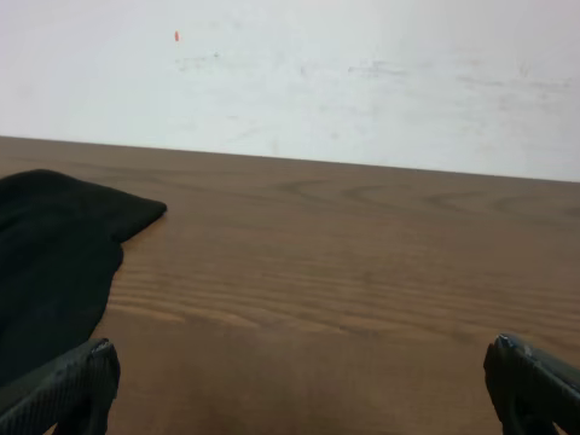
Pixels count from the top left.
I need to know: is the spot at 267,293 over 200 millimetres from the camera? Yes.
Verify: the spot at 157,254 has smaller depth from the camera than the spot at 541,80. Yes.
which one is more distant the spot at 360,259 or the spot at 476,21 The spot at 476,21.
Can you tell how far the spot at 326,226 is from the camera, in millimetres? Roughly 460 millimetres.
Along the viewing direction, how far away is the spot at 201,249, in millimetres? Roughly 409 millimetres.
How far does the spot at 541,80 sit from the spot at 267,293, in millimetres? Roughly 492 millimetres.
